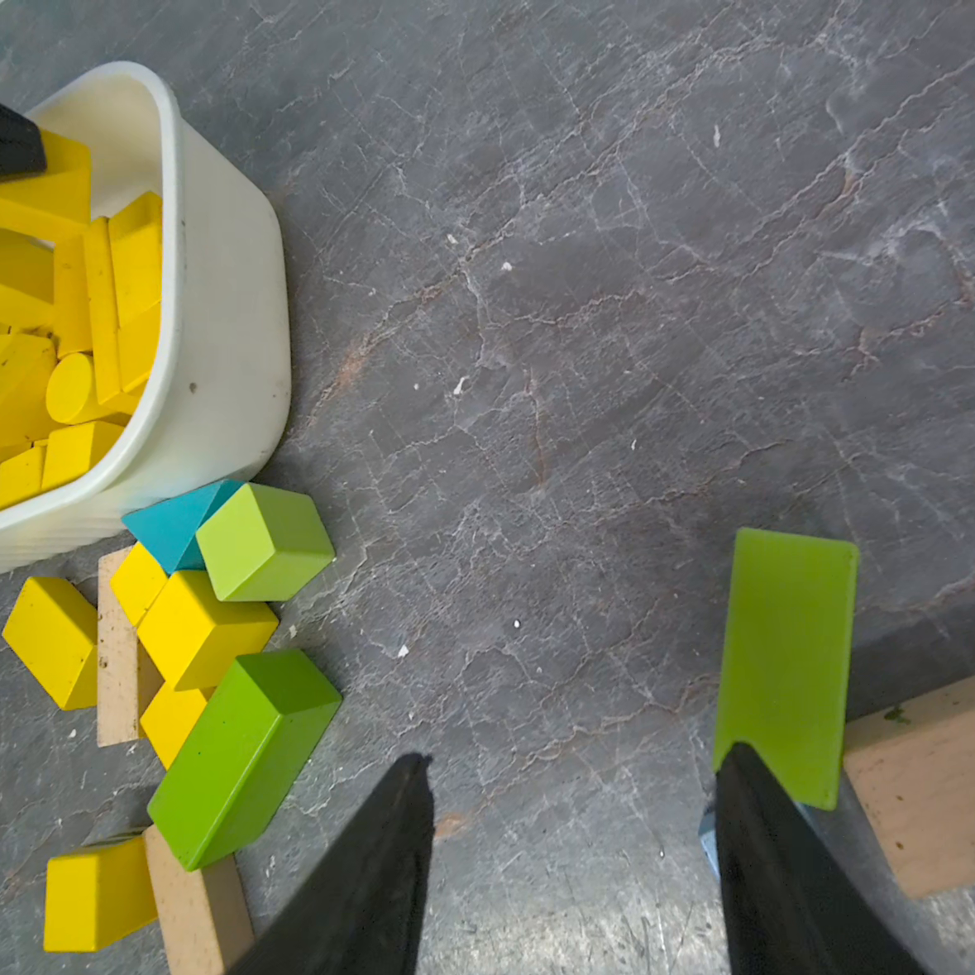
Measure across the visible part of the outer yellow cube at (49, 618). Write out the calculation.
True size ~ 5.1 cm
Edges: (48, 693), (51, 577)
Size in the image = sqrt((51 - 48)**2 + (693 - 577)**2) = 116 px
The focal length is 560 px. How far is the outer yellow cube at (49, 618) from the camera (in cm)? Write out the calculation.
Distance from the camera = focal length * true size / size in the image = 560 * 5.1 / 116 = 24.6 cm
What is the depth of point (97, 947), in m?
0.198
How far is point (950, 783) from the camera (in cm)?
12.1
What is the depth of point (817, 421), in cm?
17.1
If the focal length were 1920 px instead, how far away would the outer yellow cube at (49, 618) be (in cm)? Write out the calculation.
Distance from the camera = focal length * true size / size in the image = 1920 * 5.1 / 116 = 84.4 cm
